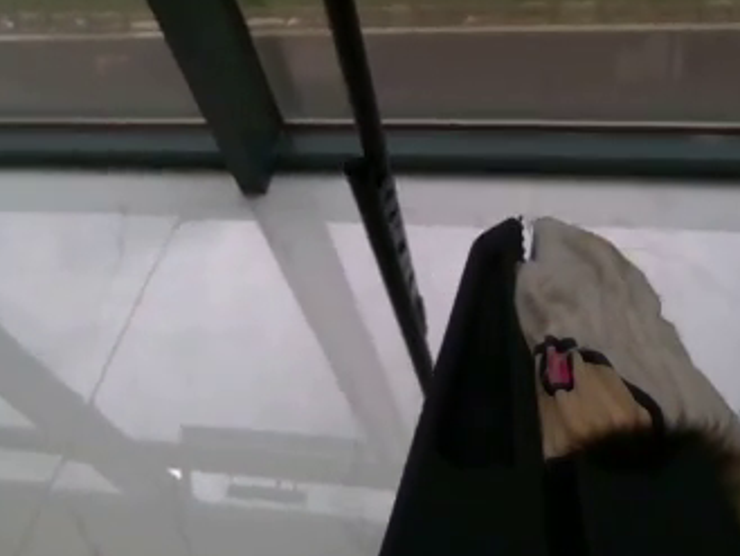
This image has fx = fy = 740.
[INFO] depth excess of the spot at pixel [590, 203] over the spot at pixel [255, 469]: 0.2 metres
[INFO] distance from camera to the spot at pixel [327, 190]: 1.7 metres
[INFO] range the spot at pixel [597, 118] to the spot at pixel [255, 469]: 1.0 metres
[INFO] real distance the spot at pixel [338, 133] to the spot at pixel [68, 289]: 0.6 metres
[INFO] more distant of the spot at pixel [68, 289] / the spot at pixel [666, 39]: the spot at pixel [68, 289]
